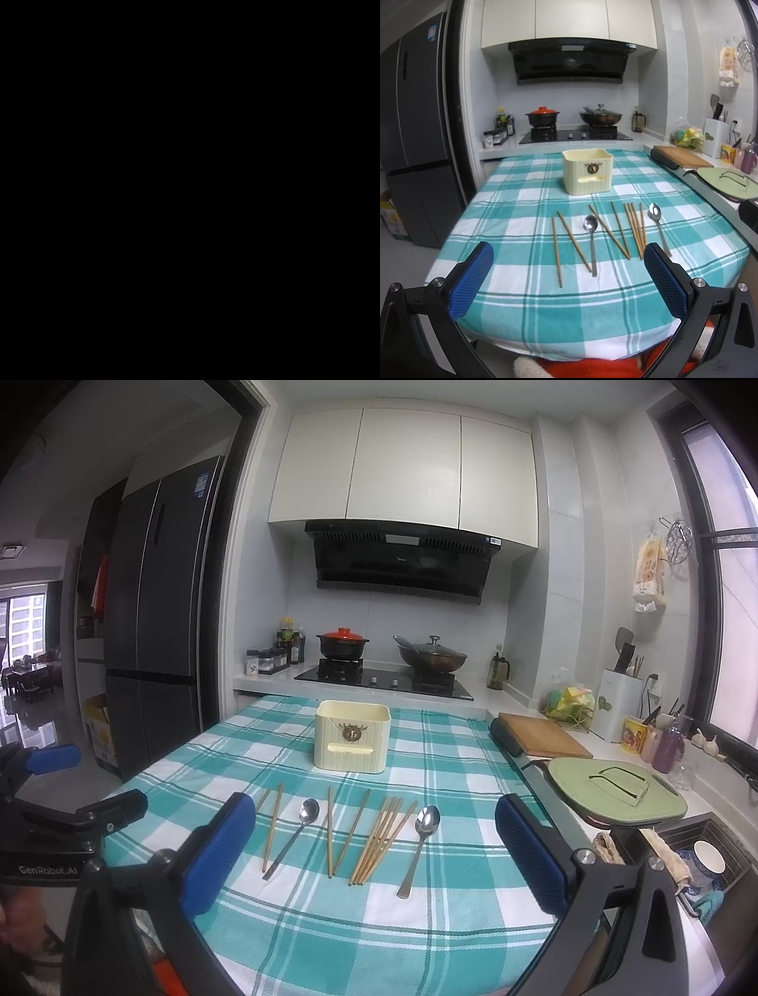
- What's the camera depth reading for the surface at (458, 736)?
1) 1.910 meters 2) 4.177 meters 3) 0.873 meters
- 3)
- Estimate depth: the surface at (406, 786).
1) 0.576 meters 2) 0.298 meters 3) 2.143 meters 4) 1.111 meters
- 1)
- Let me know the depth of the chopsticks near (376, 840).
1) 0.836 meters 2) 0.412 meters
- 2)
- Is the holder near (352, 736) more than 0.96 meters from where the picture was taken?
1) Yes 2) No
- 2)
